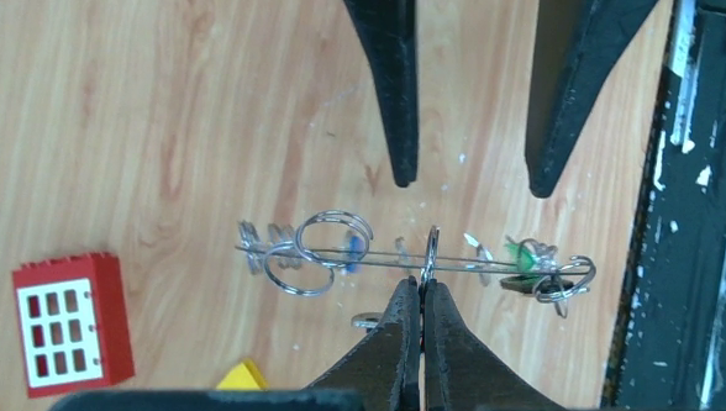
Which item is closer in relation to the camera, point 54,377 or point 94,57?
point 54,377

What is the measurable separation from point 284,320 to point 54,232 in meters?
0.200

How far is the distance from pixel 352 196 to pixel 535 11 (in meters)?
0.202

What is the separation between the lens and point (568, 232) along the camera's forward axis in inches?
15.44

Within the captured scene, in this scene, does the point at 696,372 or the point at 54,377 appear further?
the point at 54,377

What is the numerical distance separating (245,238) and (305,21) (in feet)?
0.582

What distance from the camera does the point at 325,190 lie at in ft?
1.392

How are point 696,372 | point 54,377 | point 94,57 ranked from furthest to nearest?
point 94,57 → point 54,377 → point 696,372

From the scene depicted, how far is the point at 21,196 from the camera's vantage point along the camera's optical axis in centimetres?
46.3

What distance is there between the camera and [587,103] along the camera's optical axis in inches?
4.40

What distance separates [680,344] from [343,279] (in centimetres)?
26.2

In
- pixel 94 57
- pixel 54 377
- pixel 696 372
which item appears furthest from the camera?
pixel 94 57

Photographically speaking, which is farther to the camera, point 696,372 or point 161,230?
point 161,230

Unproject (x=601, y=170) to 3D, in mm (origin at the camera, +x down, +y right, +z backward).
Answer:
(-27, 183, -391)

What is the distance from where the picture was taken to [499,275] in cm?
39.8

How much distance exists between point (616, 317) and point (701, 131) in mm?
158

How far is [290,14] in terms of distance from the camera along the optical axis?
1.433 feet

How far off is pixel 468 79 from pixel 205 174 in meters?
0.220

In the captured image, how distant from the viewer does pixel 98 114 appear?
0.457 meters

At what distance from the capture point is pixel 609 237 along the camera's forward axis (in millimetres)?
387

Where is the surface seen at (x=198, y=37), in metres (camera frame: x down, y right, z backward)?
(-0.133, -0.129, -0.448)

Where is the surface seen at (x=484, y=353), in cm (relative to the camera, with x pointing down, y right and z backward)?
(2.6, 2.1, -9.1)

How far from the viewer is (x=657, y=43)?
1.280 ft
